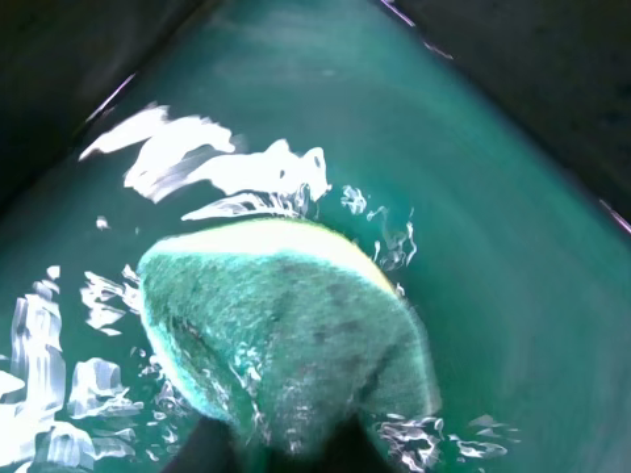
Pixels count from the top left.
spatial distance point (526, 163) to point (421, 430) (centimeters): 7.1
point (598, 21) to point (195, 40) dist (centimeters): 8.4
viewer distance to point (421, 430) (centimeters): 9.9
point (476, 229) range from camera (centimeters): 11.0
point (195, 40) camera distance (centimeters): 10.3
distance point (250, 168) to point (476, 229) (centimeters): 5.8
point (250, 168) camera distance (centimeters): 10.2
